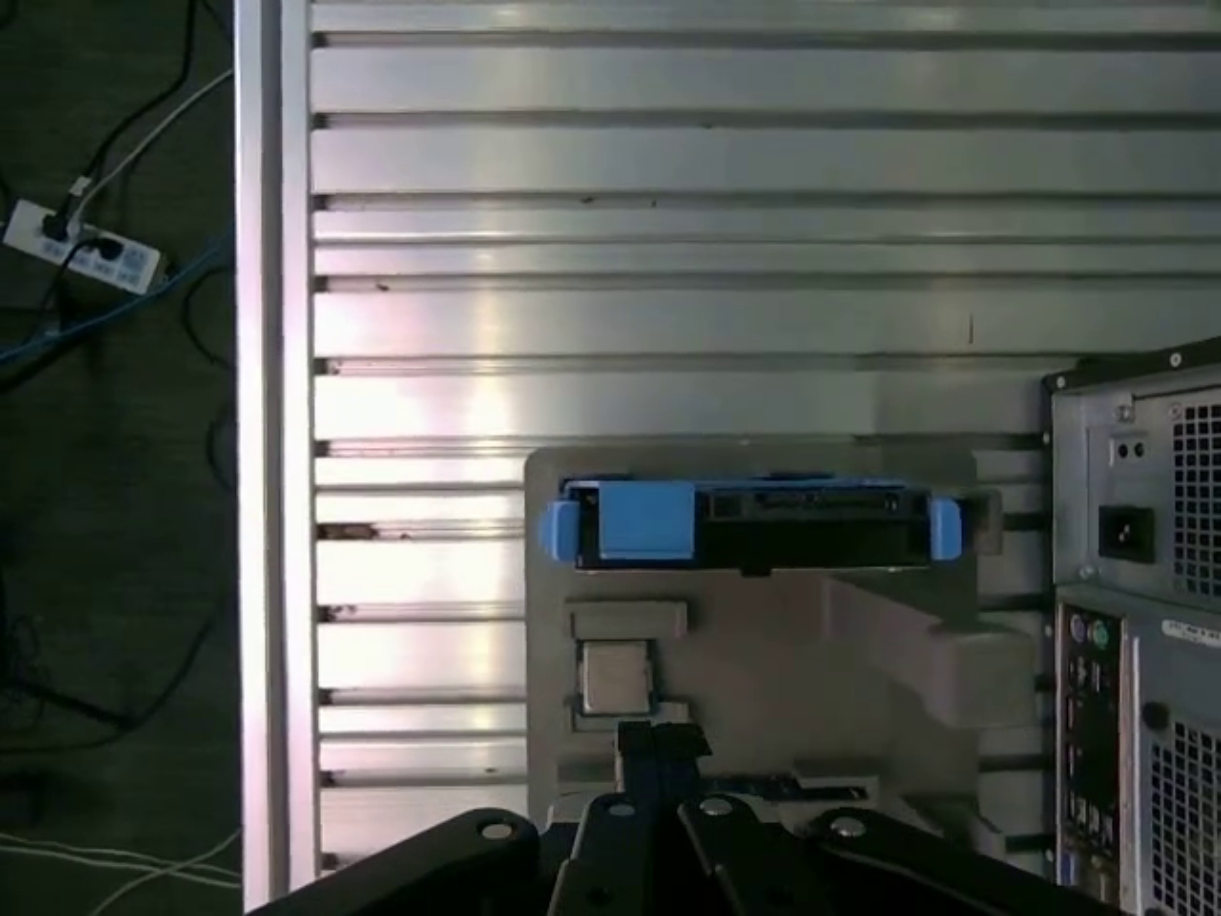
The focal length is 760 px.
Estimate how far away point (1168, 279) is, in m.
0.376
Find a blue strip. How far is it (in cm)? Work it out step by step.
Position in the image: (943, 510)
Edges: (945, 498), (947, 559)
Size in the image = sqrt((947 - 945)^2 + (559 - 498)^2) = 61 px
Actual size: about 1.7 cm
Distance from the camera = focal length * actual size / size in the image = 760 * 1.7 / 61 = 21.2 cm
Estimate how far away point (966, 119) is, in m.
0.374
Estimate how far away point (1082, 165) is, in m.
0.374
